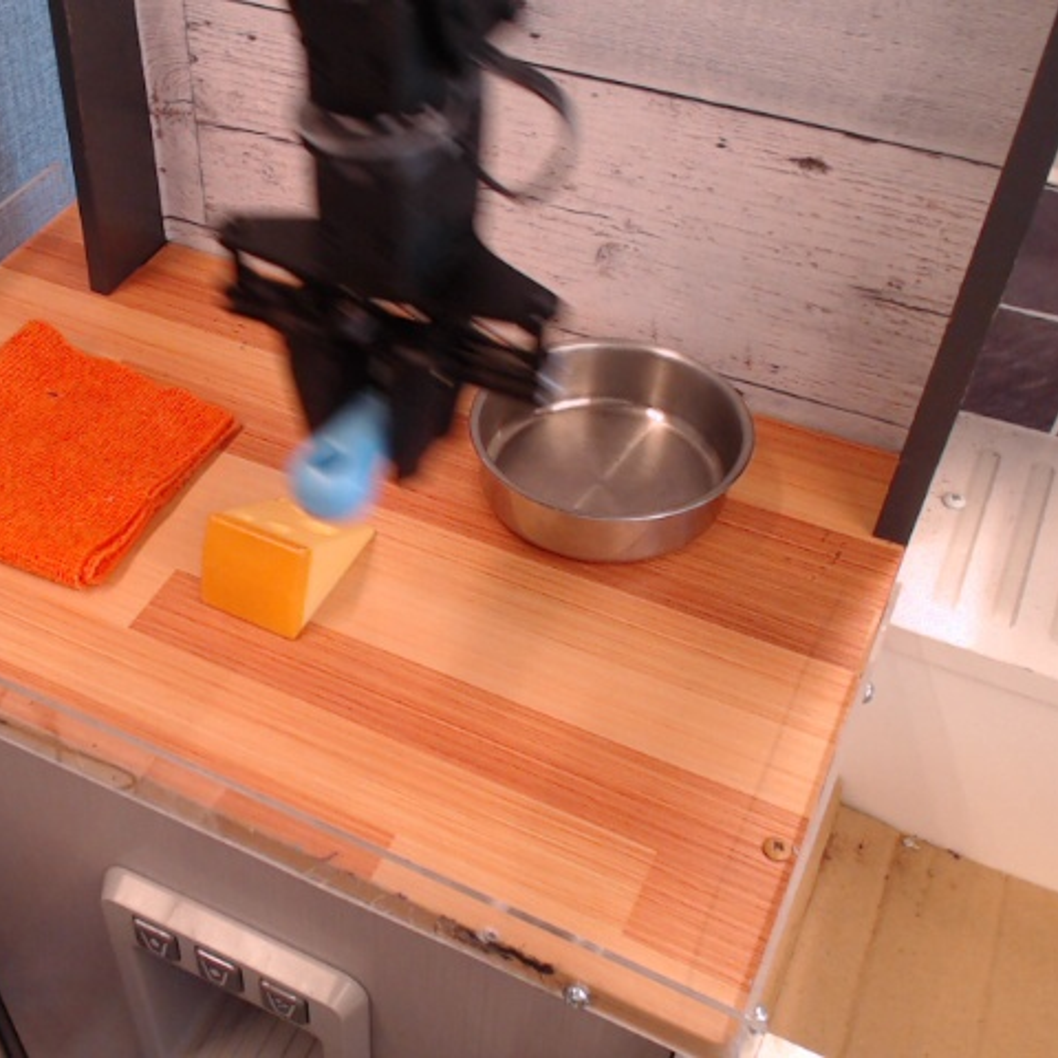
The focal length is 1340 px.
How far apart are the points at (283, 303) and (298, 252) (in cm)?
1.9
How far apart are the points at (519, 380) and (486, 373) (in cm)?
1.0
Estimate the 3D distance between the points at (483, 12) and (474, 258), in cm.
6.9
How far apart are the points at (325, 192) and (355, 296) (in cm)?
2.9
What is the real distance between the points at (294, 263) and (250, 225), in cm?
2.3
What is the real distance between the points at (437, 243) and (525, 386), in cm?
4.5
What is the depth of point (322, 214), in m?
0.345
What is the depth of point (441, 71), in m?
0.315
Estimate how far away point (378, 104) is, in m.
0.315
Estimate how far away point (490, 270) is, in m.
0.359
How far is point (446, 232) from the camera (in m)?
0.357
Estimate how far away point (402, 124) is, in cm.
31.5
